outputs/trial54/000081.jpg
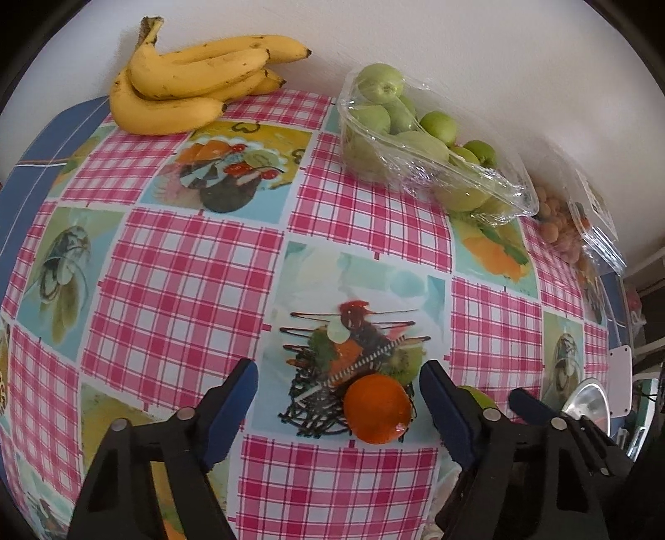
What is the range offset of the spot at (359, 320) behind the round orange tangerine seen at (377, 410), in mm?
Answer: The spot at (359, 320) sits 46 mm further back.
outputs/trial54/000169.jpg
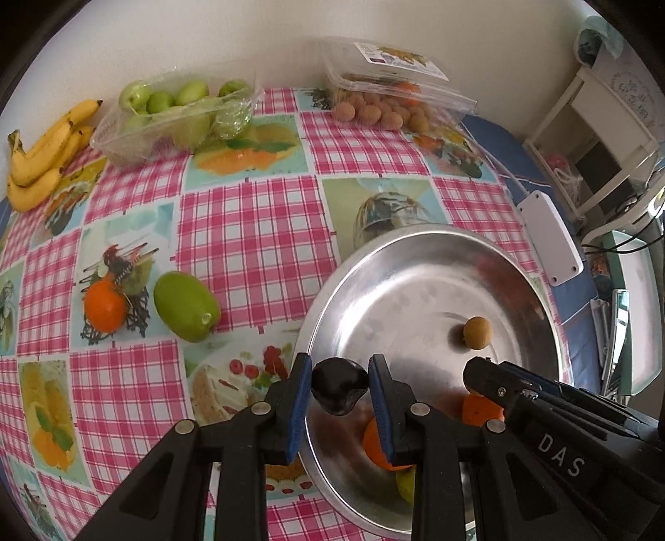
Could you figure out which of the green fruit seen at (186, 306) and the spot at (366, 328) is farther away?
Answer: The spot at (366, 328) sits farther back.
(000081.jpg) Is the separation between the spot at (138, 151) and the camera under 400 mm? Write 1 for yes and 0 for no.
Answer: 1
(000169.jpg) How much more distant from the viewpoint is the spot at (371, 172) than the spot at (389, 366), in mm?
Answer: by 54 mm
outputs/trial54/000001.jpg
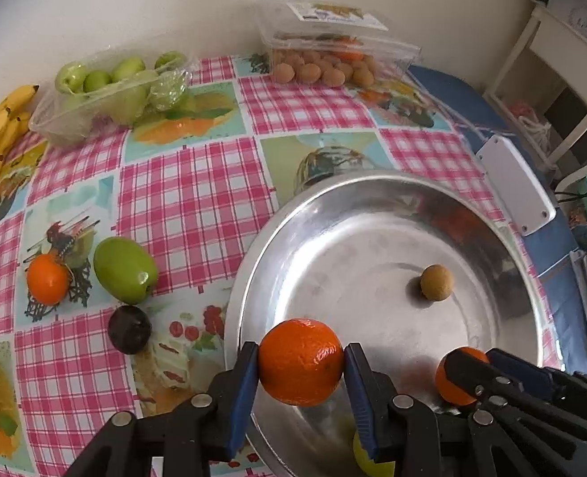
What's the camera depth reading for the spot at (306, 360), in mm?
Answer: 101 mm, roughly.
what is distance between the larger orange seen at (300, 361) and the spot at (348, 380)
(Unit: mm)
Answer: Straight line: 22 mm.
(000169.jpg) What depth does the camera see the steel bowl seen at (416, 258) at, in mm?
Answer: The depth is 188 mm.
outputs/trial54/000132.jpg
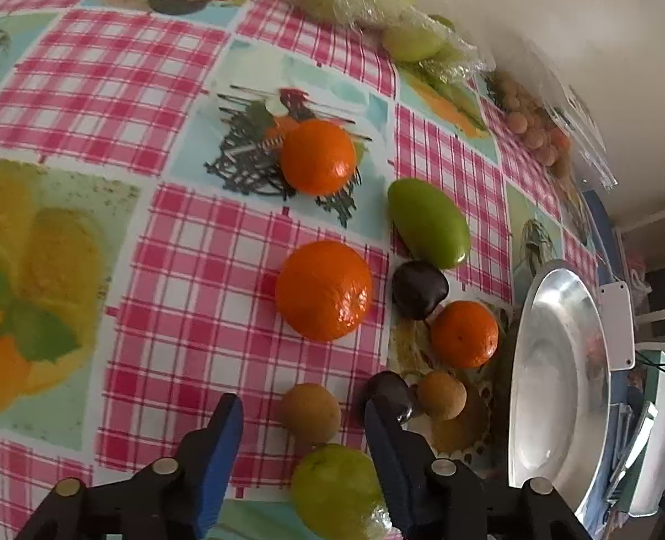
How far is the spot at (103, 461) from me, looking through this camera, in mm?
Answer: I'd say 93 mm.
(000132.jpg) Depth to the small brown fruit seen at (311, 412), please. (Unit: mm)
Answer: 121 mm or so.
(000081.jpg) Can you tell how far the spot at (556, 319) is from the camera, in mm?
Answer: Roughly 203 mm from the viewpoint.
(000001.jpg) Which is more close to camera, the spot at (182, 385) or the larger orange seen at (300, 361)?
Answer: The larger orange seen at (300, 361) is nearer the lens.
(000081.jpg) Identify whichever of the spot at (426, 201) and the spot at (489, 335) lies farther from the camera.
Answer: That's the spot at (426, 201).
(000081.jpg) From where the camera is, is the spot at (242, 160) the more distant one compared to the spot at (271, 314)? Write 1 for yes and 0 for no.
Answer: 1
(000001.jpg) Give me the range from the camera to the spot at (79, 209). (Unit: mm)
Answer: Maybe 186 mm.
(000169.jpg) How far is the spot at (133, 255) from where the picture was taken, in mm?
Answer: Roughly 162 mm from the viewpoint.
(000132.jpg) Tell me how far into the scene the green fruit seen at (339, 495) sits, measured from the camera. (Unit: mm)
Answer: Maybe 105 mm.
